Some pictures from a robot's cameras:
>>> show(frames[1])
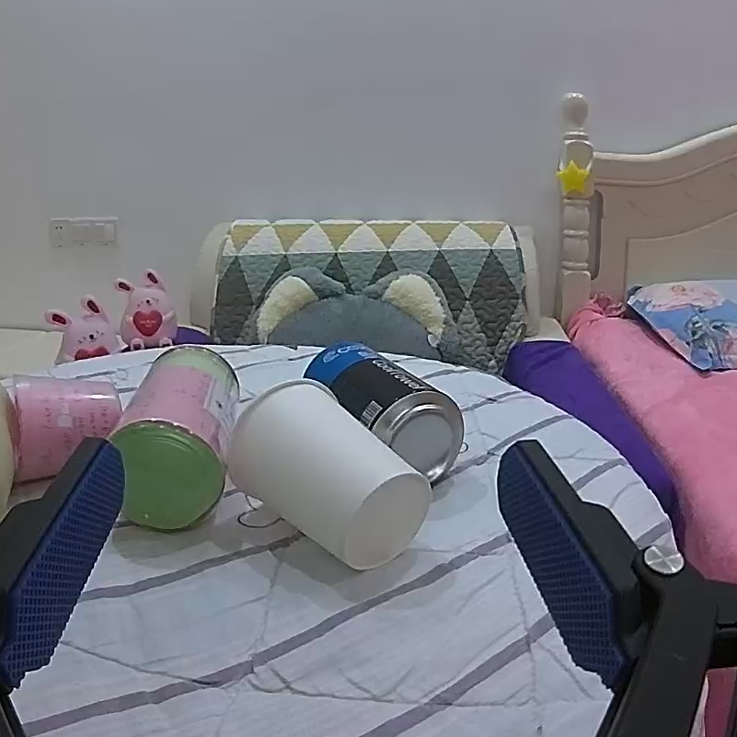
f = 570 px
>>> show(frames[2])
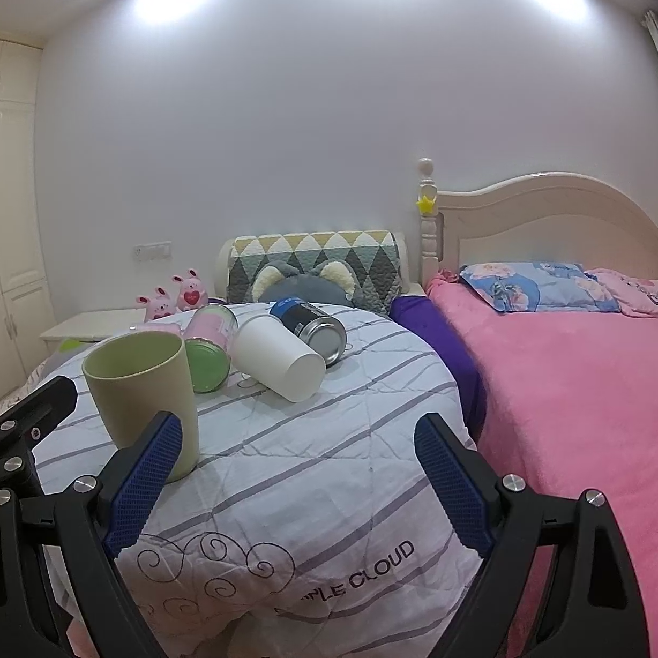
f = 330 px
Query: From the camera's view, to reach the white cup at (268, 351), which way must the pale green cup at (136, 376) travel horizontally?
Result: Right.
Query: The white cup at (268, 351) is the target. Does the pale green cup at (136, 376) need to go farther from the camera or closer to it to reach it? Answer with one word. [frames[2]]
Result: Farther.
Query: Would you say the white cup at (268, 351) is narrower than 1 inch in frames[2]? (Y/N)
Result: N.
